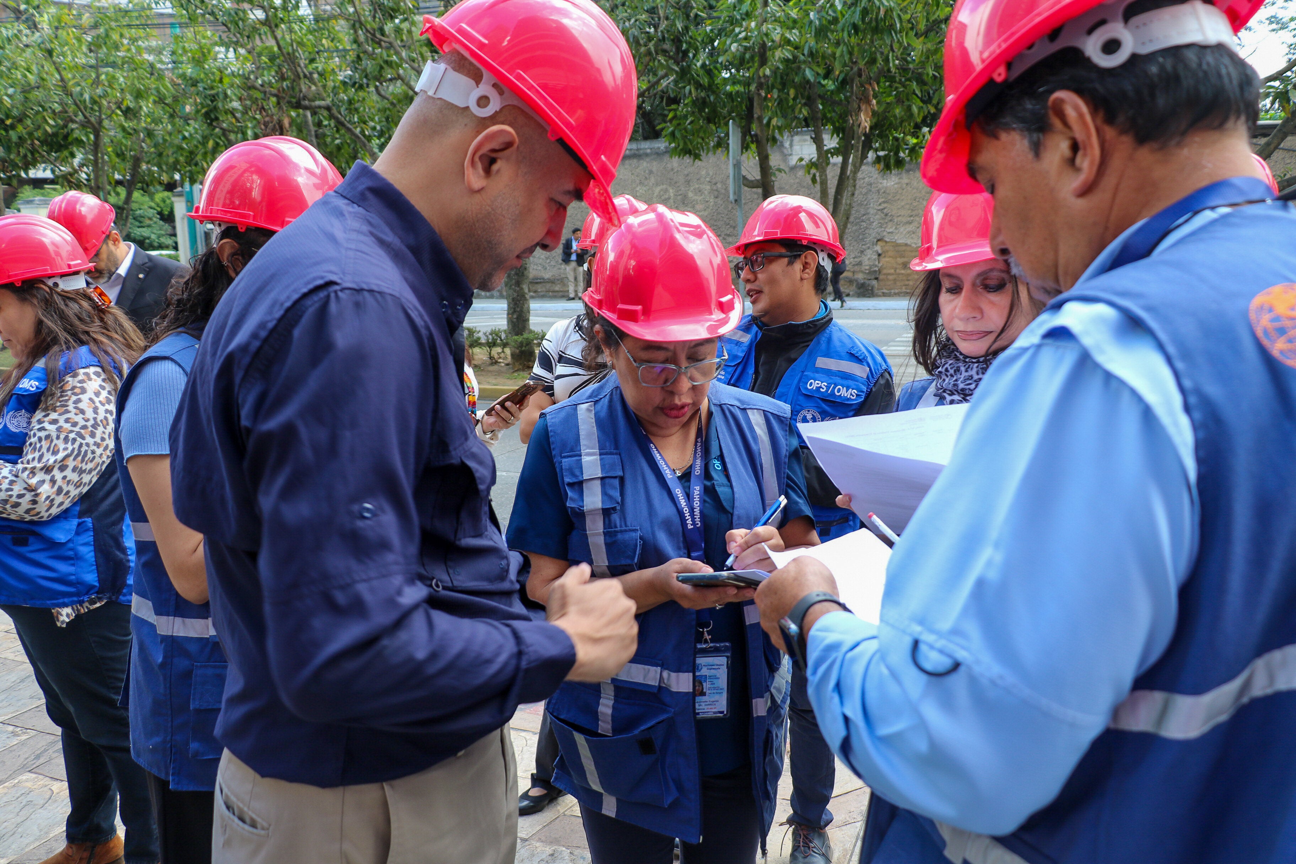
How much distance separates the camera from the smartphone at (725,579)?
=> 1422 millimetres
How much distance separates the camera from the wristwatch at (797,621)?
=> 1143 millimetres
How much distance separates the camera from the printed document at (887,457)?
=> 1319 millimetres
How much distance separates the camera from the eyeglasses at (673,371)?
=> 1784 millimetres
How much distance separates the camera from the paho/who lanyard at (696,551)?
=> 1757 millimetres
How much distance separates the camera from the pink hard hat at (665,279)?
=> 1814 millimetres
